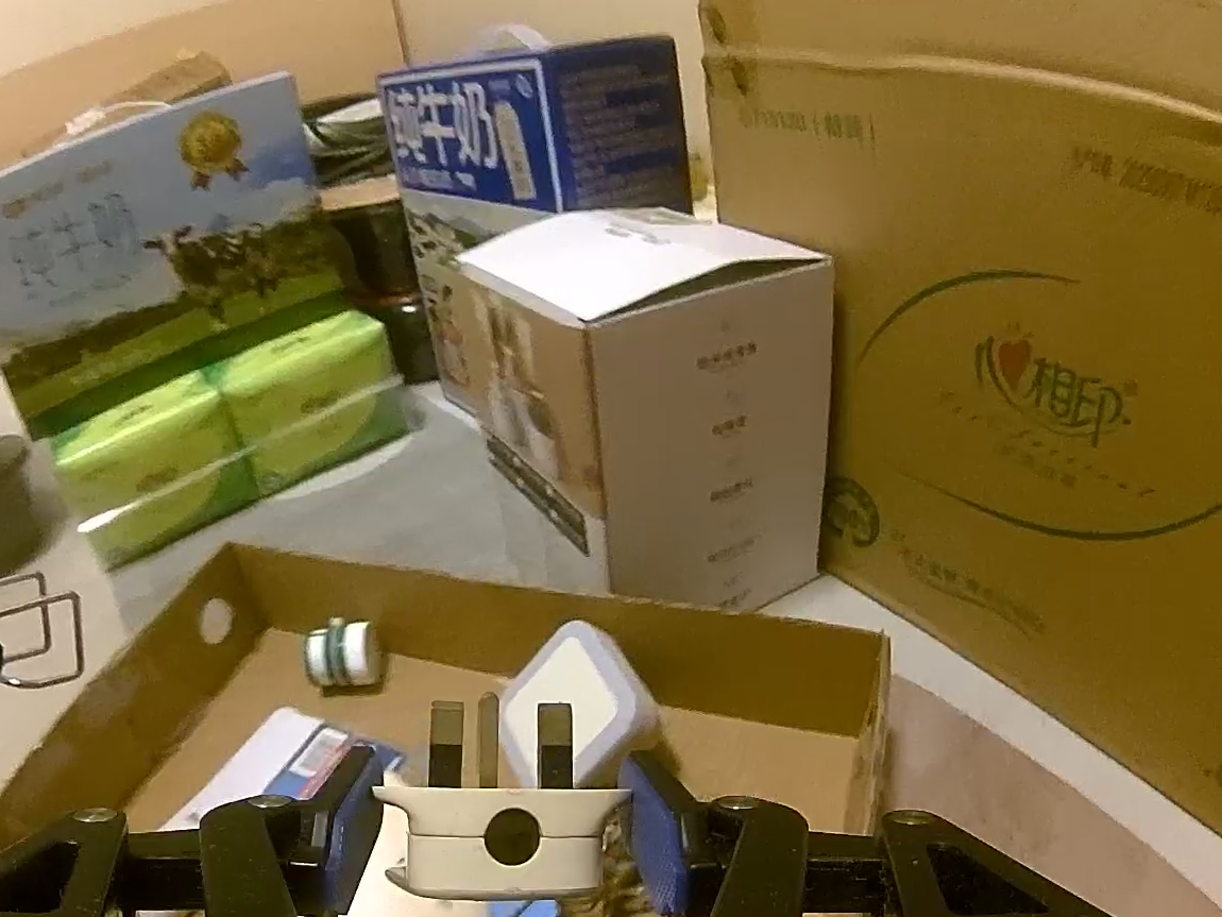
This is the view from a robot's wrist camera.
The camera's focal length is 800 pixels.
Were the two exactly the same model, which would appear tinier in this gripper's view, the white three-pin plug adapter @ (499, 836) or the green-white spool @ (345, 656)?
the green-white spool
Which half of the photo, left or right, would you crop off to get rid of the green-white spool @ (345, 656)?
left
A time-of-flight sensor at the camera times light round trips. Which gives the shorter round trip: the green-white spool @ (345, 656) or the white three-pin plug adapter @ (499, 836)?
the white three-pin plug adapter
